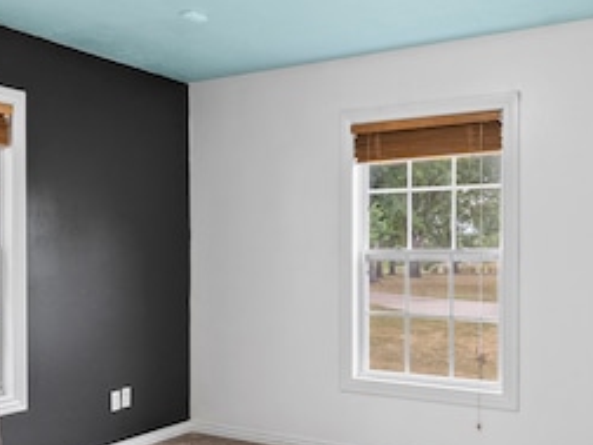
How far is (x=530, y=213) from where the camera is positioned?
4449mm

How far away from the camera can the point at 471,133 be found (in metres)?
4.64

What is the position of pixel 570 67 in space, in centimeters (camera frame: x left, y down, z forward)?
(-144, -82, 438)

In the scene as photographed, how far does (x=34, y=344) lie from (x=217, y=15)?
2047 millimetres

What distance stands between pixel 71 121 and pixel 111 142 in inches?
13.8

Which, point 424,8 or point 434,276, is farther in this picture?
point 434,276

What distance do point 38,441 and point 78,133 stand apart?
1794 millimetres

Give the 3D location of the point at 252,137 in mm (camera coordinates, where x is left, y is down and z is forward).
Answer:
(307, -570, 5357)

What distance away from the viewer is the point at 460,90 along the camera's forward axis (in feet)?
15.3

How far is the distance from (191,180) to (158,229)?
0.49m

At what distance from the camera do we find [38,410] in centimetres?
433

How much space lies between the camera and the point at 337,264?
5.04m

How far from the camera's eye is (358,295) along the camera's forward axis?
5042 millimetres

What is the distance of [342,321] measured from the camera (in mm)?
5016

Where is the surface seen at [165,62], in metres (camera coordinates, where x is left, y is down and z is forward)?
(0.84, -1.02, 5.01)

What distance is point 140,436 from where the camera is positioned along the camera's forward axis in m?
5.08

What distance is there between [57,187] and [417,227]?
2.17m

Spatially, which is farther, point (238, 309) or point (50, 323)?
point (238, 309)

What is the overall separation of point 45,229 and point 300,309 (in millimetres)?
1708

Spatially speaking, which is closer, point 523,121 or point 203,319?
point 523,121

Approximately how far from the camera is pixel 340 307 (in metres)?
5.02
